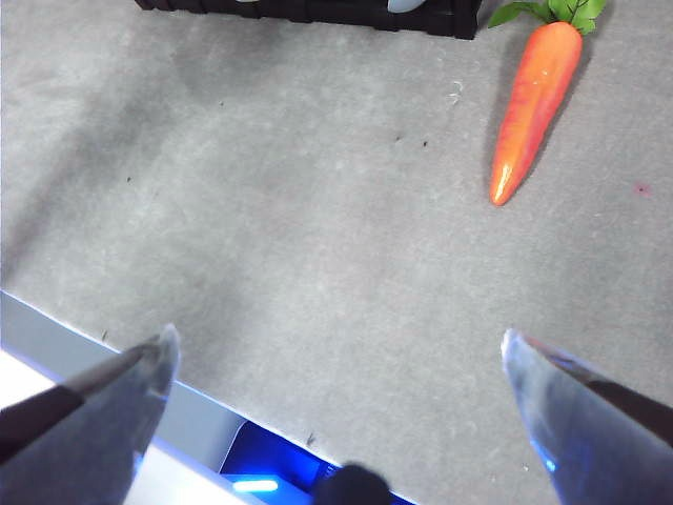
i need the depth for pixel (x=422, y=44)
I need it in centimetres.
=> 42.2 centimetres
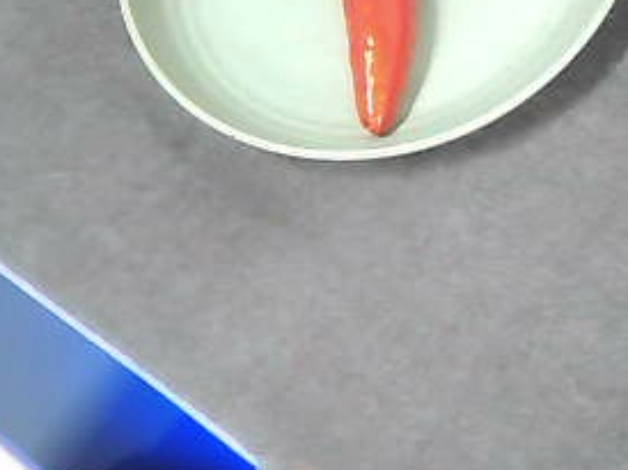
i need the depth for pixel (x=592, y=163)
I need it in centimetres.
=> 37.5 centimetres
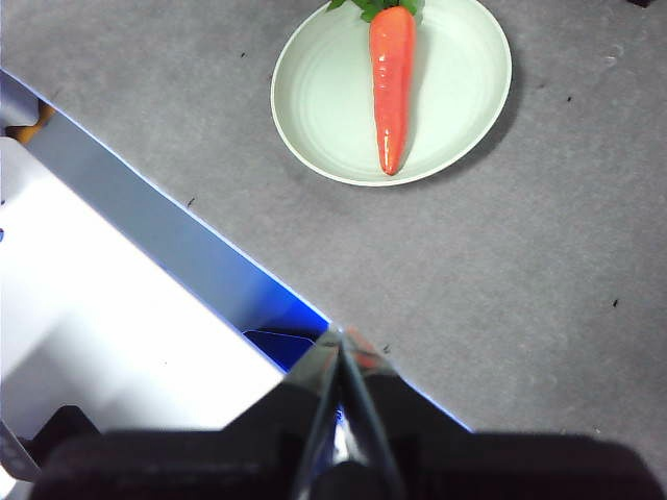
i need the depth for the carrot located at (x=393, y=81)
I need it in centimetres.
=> 37.7 centimetres
